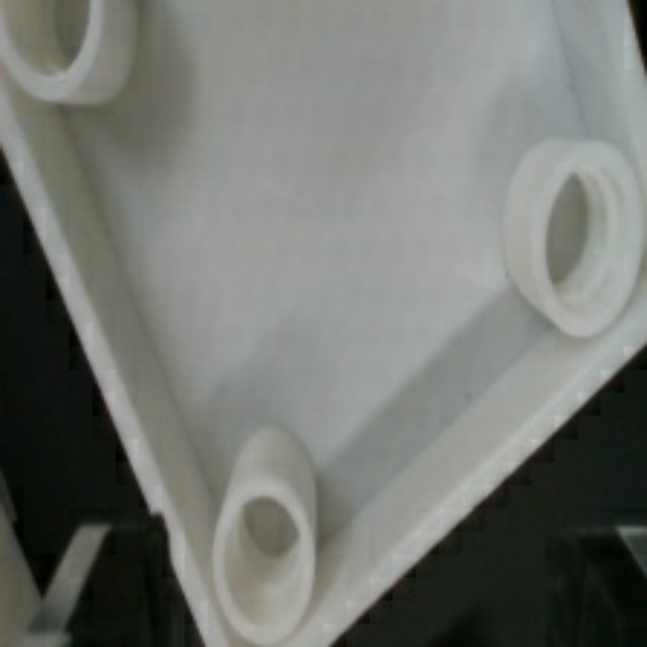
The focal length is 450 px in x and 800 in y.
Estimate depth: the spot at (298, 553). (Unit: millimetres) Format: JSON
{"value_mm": 173}
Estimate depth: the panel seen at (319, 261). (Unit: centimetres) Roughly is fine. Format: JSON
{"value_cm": 16}
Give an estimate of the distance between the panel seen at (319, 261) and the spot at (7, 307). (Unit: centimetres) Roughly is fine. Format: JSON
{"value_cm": 11}
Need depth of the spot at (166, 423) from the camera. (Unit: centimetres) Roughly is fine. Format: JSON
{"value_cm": 16}
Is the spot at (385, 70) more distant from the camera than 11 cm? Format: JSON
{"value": true}
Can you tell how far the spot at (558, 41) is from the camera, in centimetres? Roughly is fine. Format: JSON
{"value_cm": 16}
